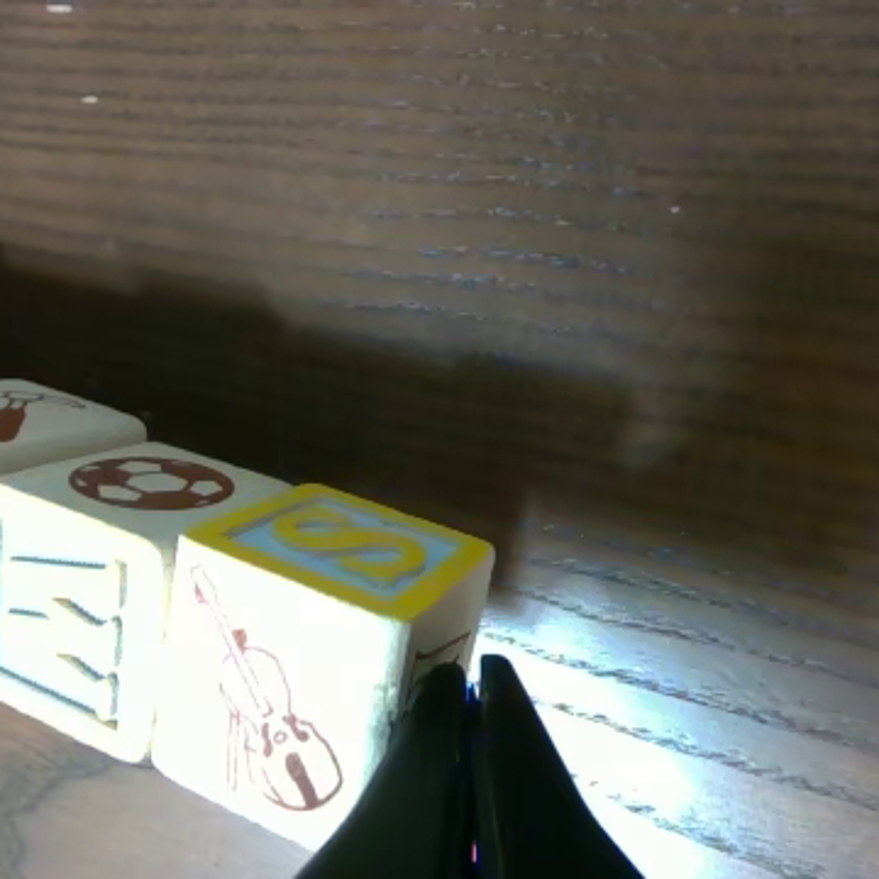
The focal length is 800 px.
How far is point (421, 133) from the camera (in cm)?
12.5
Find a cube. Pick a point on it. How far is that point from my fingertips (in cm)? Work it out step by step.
Where the fingertips would meet: at (447, 727), depth ≈ 9.5 cm
Cube: at (328, 589), depth ≈ 8.2 cm
Forward = object depth - fingertip depth = 8.2 - 9.5 = -1.3 cm
Right of the fingertips ≈ -1.2 cm
Down from the fingertips ≈ -1.9 cm
Total distance = √(forward² + right² + down²) = √((-1.3)² + (-1.2)² + (-1.9)²) = 2.6 cm
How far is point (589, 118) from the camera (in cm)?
11.7
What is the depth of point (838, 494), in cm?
11.2
